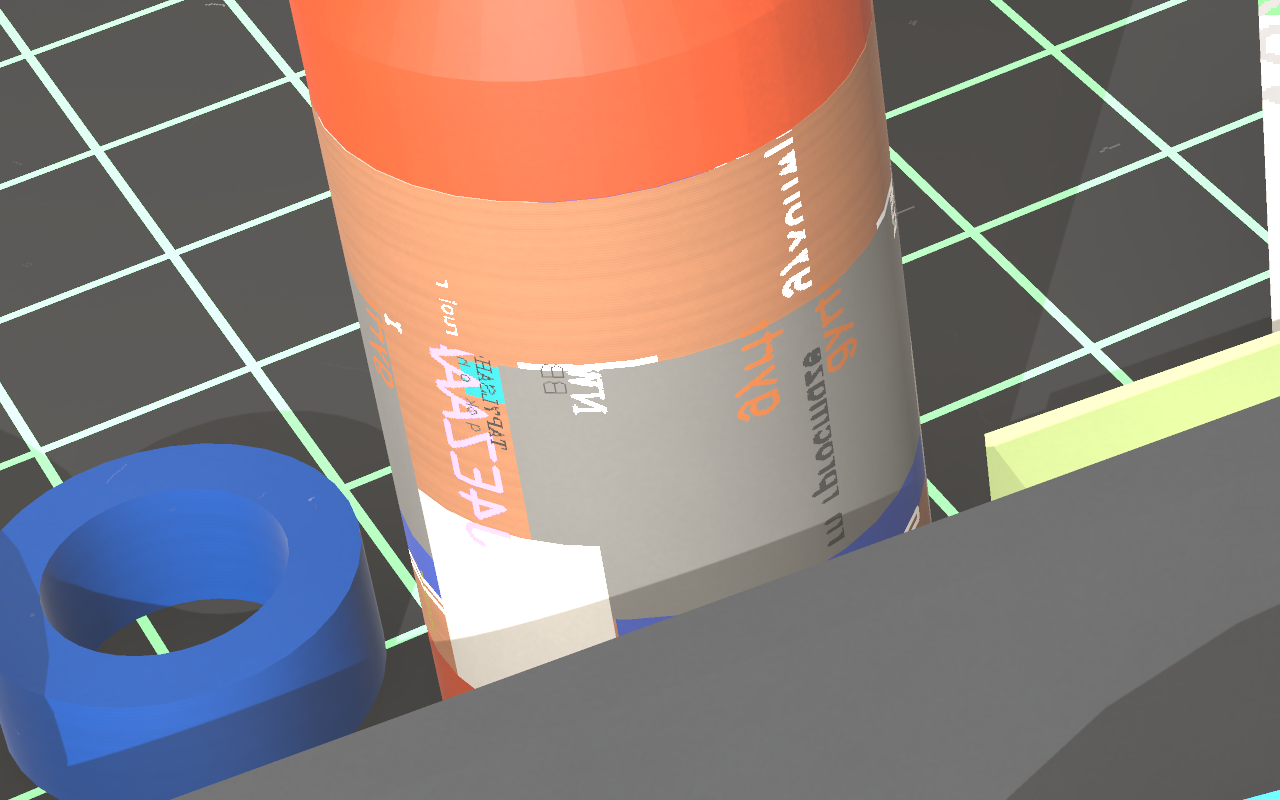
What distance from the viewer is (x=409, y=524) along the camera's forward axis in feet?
1.589

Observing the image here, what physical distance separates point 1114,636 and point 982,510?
20mm

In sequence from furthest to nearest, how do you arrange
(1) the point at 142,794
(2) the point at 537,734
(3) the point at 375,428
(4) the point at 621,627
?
(3) the point at 375,428 > (1) the point at 142,794 > (4) the point at 621,627 > (2) the point at 537,734

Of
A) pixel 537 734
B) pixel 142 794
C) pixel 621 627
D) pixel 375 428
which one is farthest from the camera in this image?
pixel 375 428

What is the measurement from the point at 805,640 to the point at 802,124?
66mm

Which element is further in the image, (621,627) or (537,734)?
(621,627)

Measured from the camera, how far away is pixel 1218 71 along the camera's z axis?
23.54 inches

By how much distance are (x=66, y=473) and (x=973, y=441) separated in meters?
0.126

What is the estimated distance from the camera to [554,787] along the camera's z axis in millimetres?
398

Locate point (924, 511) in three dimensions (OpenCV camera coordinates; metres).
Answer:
(0.035, 0.014, 0.492)

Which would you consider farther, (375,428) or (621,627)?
(375,428)

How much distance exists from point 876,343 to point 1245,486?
6.6cm

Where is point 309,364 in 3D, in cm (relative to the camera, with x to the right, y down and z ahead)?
(-4.7, -0.5, 57.1)

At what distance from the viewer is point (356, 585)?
1.654ft

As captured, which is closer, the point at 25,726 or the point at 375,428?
the point at 25,726

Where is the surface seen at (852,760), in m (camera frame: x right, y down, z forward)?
(0.022, 0.037, 0.411)

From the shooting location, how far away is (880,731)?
410 mm

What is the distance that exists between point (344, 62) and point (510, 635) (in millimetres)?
79

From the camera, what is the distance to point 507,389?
450 millimetres

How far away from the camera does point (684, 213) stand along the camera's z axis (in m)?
0.433

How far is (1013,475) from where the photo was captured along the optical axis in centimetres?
49.6

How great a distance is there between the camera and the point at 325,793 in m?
0.391

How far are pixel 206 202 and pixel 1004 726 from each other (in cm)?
22.5
